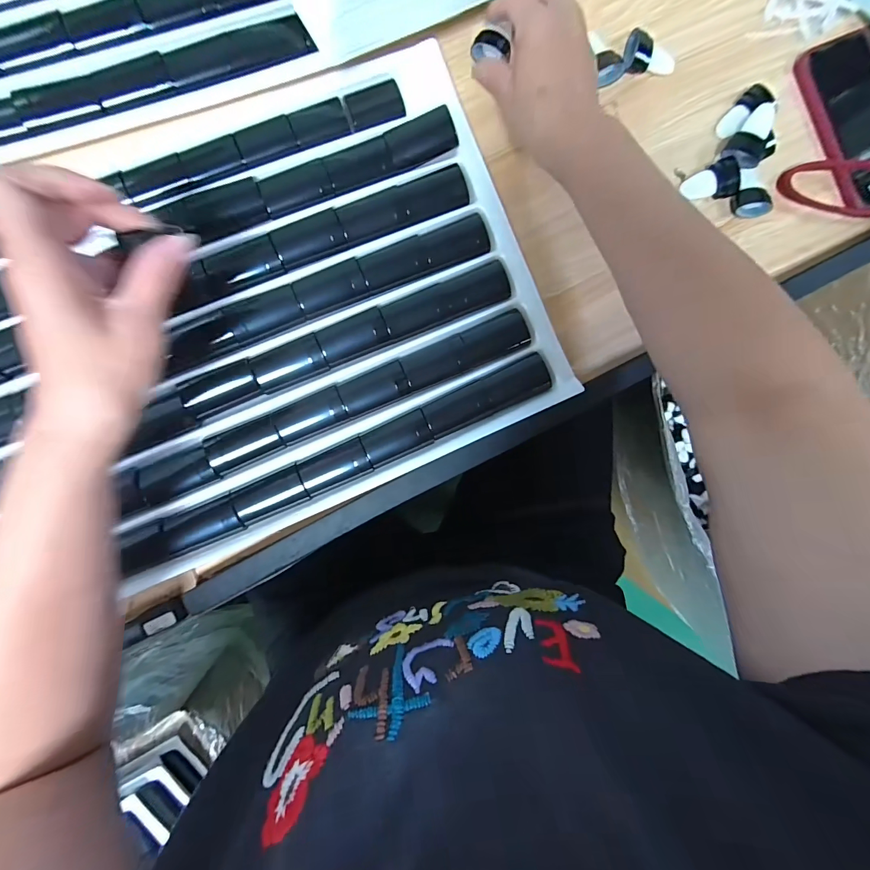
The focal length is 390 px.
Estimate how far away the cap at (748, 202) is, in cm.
37.9
